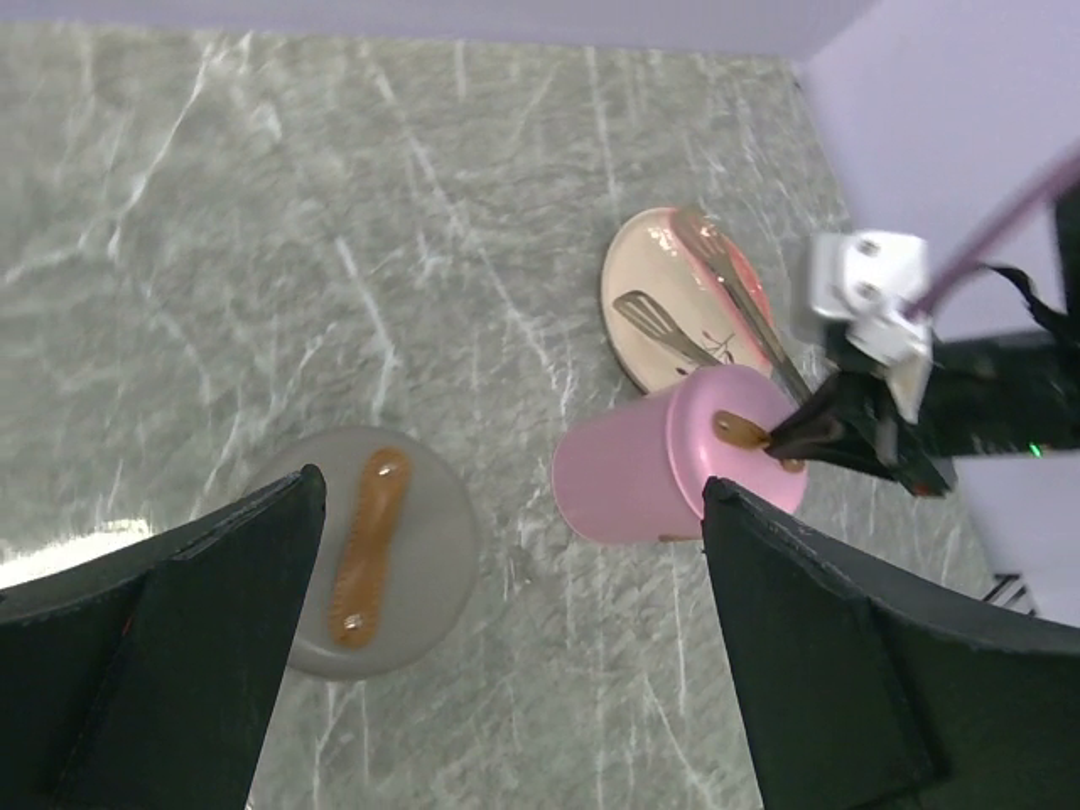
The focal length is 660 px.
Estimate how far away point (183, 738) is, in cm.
9.2
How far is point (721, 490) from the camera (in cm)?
13.7
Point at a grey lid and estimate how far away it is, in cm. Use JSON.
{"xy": [436, 539], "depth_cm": 28.9}
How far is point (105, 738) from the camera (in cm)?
7.6
